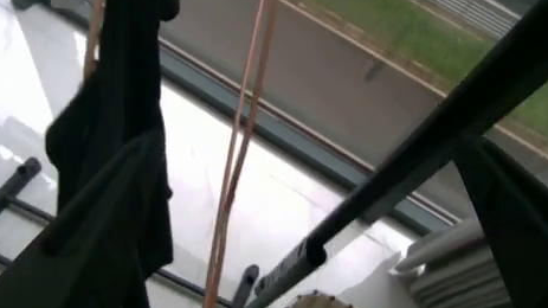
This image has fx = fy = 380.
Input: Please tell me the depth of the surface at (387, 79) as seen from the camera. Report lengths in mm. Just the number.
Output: 1124
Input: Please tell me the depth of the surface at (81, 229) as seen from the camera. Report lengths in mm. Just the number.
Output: 131
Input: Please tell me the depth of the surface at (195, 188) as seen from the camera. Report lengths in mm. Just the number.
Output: 1237
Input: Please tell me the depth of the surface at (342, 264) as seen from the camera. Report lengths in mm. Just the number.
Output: 1257
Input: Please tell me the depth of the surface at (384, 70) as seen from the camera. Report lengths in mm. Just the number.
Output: 1104
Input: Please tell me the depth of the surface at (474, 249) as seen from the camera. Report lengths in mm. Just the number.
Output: 1025
